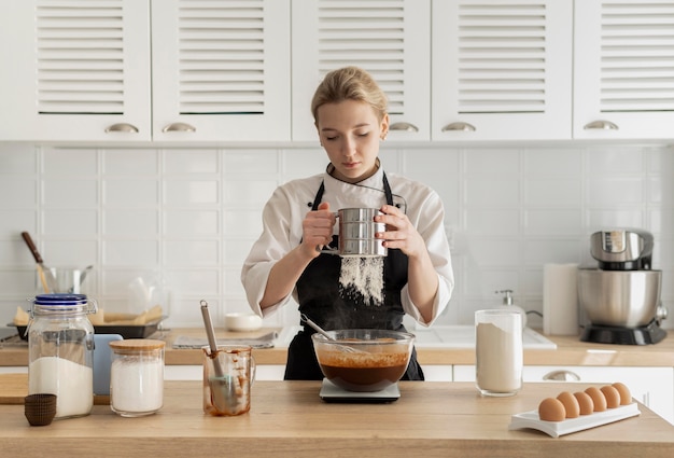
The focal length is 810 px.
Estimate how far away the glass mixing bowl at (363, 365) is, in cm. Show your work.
Opposite edges: (313, 347), (413, 347)
True span ~ 20.5 cm
Span in pixels = 413 - 313 = 100 px
Distance from the camera = focal length * true span / span in pixels = 810 * 20.5 / 100 = 166.1 cm
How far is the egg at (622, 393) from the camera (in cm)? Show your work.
Opposite edges: (617, 382), (628, 404)
True span ~ 4.9 cm
Span in pixels = sqrt((628 - 617)**2 + (404 - 382)**2) = 25 px
Distance from the camera = focal length * true span / span in pixels = 810 * 4.9 / 25 = 158.8 cm
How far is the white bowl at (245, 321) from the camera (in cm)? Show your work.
Opposite edges: (224, 321), (262, 321)
True span ~ 15.3 cm
Span in pixels = 262 - 224 = 38 px
Distance from the camera = focal length * true span / span in pixels = 810 * 15.3 / 38 = 326.1 cm
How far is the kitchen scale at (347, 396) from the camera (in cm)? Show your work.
Opposite edges: (319, 390), (400, 395)
True span ~ 16.7 cm
Span in pixels = sqrt((400 - 319)**2 + (395 - 390)**2) = 81 px
Distance from the camera = focal length * true span / span in pixels = 810 * 16.7 / 81 = 167.0 cm
